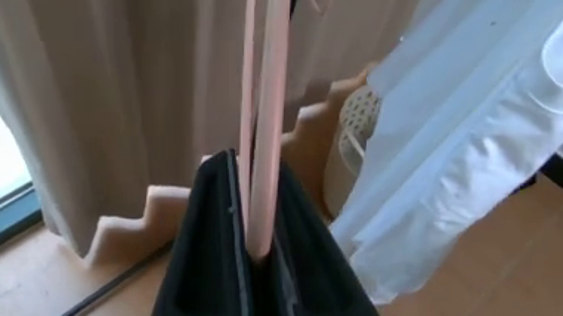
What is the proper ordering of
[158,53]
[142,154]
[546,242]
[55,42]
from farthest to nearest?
[546,242] > [142,154] > [158,53] > [55,42]

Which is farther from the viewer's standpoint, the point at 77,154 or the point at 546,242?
the point at 546,242

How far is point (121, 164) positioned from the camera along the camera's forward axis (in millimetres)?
1125

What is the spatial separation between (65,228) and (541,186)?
1.501 metres

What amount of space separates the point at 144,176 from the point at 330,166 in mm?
523

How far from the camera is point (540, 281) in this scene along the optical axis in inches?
58.98

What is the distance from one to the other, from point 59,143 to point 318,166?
86.2cm

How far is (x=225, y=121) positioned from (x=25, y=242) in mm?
659

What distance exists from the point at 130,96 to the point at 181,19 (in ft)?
0.721

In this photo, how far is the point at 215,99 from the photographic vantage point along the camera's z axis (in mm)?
1247

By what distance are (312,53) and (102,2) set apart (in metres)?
0.705

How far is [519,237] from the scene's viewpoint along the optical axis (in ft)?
5.201

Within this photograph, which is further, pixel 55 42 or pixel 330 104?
pixel 330 104

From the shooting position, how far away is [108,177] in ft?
3.795

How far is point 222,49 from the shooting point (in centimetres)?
112.5

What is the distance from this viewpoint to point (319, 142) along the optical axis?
165.3 cm

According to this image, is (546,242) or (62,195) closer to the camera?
(62,195)

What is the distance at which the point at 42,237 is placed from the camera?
128.3 cm

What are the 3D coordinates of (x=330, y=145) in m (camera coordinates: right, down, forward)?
(0.156, -0.040, 1.642)

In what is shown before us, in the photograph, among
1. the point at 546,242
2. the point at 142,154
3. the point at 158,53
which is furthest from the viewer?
the point at 546,242

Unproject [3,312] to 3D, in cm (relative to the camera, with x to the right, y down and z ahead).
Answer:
(-71.7, 40.0, 114.2)

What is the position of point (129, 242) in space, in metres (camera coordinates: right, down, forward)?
(-0.431, 0.241, 1.323)

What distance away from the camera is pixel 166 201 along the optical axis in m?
1.421
